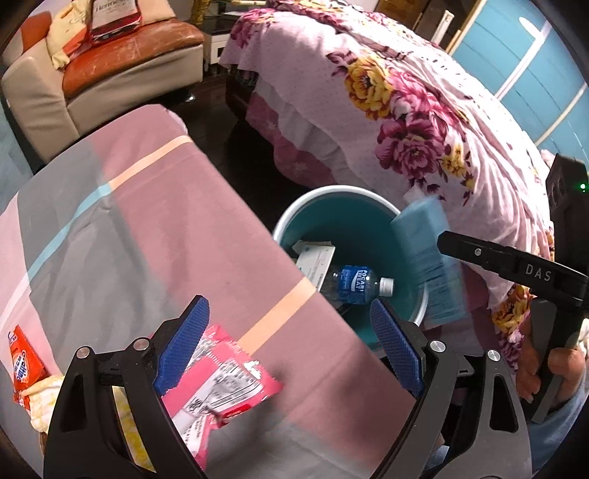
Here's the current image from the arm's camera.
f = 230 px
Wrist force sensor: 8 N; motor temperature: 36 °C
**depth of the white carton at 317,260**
36.3 cm.

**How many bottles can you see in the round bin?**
Just one bottle.

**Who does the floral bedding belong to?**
I can't tell who owns the bedding from a photo.

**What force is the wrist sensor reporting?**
The wrist force sensor reads 8 N.

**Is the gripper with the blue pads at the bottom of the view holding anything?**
No, its fingers are open and it isn't holding anything.

